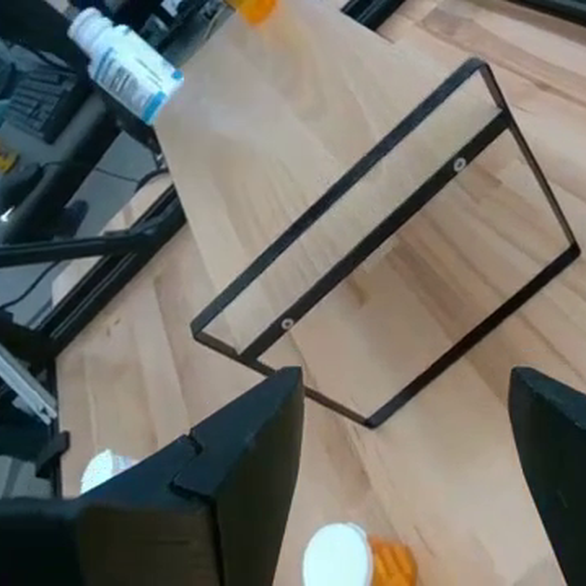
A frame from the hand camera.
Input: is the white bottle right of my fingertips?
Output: No.
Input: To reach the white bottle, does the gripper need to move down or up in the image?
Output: Up.
